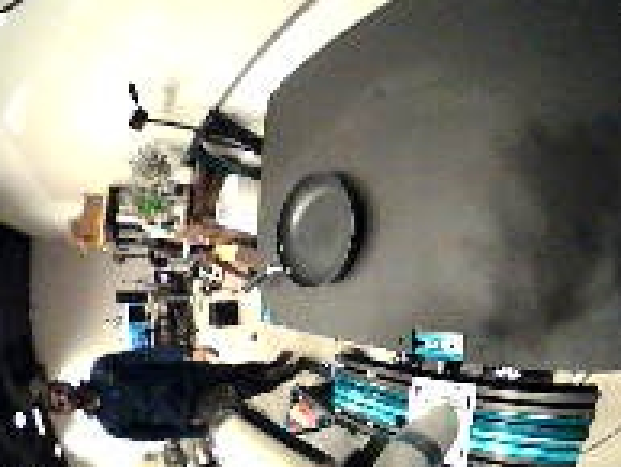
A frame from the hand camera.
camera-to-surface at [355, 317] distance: 49 cm
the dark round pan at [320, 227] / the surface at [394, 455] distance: 49 cm
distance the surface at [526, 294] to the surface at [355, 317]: 32 cm
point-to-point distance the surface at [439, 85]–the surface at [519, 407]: 62 cm
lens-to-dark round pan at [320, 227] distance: 60 cm
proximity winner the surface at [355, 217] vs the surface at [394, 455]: the surface at [394, 455]
